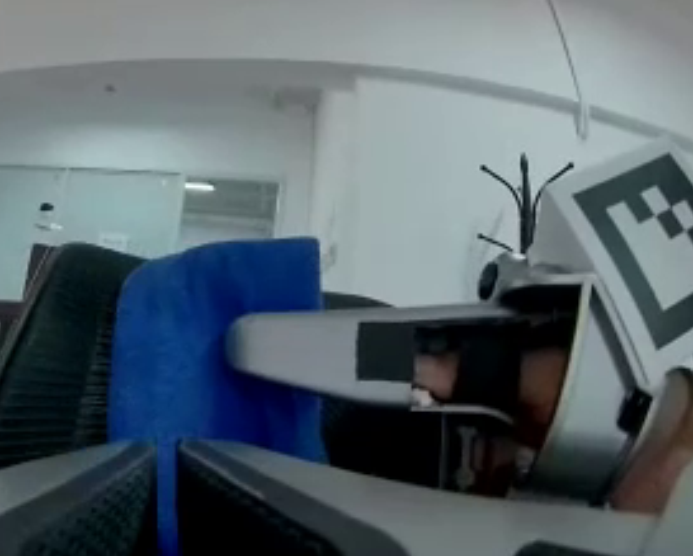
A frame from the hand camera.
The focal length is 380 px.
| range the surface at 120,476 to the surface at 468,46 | 6.5 feet |
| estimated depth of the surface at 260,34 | 4.8 feet |
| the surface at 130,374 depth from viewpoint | 0.5 feet |
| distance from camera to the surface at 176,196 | 10.8 feet |
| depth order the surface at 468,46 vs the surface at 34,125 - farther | The surface at 34,125 |
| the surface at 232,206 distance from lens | 11.7 feet |
